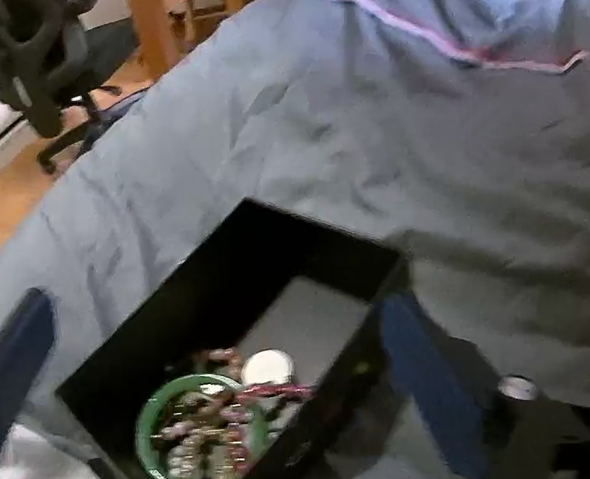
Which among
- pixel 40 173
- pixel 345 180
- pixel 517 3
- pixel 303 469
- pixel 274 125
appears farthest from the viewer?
pixel 40 173

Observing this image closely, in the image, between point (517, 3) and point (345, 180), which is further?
point (517, 3)

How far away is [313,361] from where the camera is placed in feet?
0.868

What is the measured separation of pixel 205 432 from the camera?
9.35 inches

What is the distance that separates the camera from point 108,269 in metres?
0.303

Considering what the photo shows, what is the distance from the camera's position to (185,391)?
0.250 metres

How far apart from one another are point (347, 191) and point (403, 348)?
0.742 ft

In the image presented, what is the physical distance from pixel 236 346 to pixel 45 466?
145 millimetres

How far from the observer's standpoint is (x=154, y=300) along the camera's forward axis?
0.803 feet

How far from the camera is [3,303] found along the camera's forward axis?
27.1 centimetres

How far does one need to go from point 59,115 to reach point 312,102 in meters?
1.183

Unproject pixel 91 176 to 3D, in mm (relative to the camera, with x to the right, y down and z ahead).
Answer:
(-172, -51, 350)

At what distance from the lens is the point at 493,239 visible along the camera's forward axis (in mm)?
266

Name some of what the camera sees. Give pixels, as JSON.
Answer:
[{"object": "pink beaded chain", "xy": [284, 390]}, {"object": "green bangle", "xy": [149, 422]}]

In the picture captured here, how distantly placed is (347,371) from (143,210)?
20.8 centimetres

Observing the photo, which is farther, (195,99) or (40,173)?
(40,173)

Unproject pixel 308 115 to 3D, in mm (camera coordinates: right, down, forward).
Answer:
(12, -102, 362)

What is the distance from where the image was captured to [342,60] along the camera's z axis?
1.275 ft
